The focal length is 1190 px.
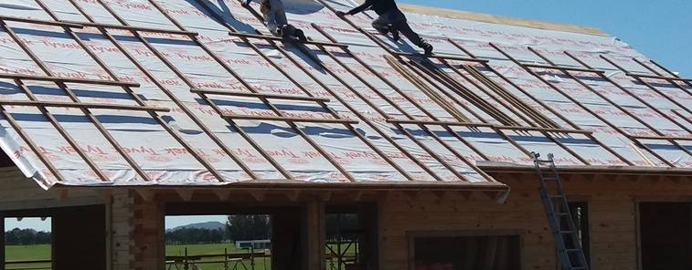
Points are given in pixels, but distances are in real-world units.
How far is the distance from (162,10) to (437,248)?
469cm

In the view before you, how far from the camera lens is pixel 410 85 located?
51.2 feet

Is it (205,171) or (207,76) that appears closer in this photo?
(205,171)

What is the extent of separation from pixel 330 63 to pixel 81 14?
3291mm

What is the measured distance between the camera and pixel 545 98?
55.6 ft

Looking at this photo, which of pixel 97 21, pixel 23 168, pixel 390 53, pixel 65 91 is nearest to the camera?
pixel 23 168

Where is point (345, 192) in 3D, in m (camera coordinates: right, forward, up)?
(-0.01, 11.73, -0.57)

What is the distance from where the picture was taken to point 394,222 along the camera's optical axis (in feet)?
43.2

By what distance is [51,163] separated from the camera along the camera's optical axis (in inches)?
394

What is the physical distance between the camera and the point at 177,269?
23348mm

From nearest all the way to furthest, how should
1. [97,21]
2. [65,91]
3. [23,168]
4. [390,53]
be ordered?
[23,168] → [65,91] → [97,21] → [390,53]

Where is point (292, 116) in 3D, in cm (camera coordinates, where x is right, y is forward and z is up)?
(-58, 1294, 20)

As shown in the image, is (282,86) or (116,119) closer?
(116,119)

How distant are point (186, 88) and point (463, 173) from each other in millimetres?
3129

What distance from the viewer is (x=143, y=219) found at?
437 inches

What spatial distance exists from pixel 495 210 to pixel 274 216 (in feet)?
15.9

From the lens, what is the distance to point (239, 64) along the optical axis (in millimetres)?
14207

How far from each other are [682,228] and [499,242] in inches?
233

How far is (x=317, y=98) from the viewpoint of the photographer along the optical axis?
1373 centimetres

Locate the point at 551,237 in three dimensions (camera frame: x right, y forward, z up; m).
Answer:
(2.53, 14.66, -1.27)

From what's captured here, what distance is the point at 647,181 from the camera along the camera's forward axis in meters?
15.8

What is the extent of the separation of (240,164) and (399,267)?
282 cm

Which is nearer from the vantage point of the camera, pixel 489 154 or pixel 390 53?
pixel 489 154
